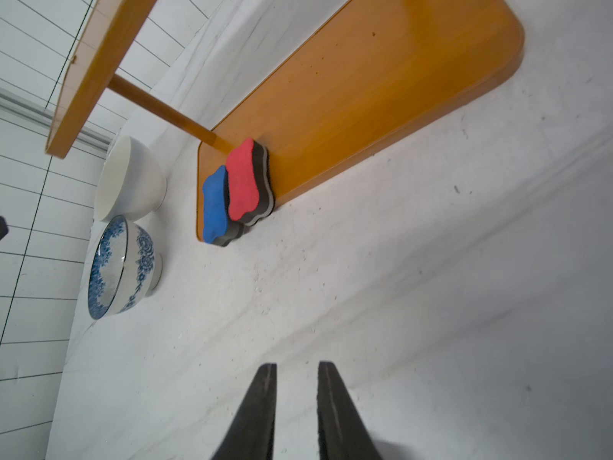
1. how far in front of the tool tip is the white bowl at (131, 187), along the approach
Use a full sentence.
The forward offset of the white bowl at (131, 187) from the gripper's fingertips along the tool axis is 259 millimetres.
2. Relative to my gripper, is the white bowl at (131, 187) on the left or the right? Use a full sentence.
To line up with the white bowl at (131, 187), the gripper must shift left.
